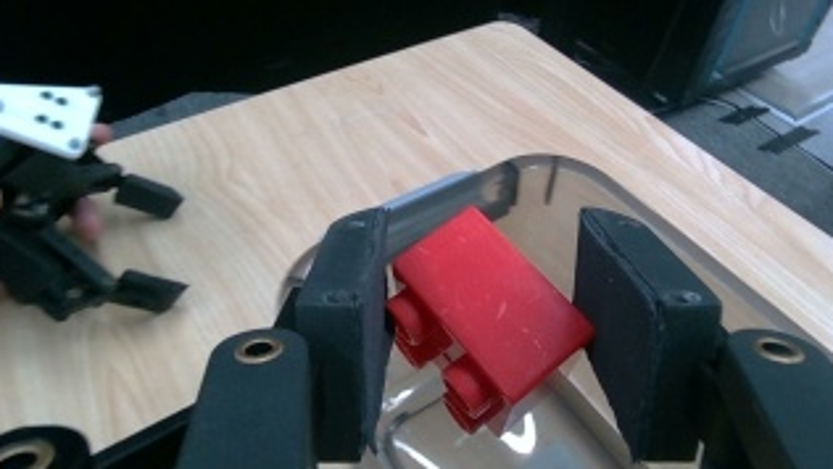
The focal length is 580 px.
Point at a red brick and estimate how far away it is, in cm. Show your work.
Location: (486, 304)
Endpoints: (431, 363), (530, 264)
Size in pixels = √((530 − 431)² + (363 − 264)²) = 140 px
Actual size ≈ 2.5 cm
Depth = focal length × actual size / size in pixels = 580 × 2.5 / 140 = 10.4 cm
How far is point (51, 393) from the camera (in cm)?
32.0
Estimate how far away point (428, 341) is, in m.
0.10
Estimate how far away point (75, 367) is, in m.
0.33
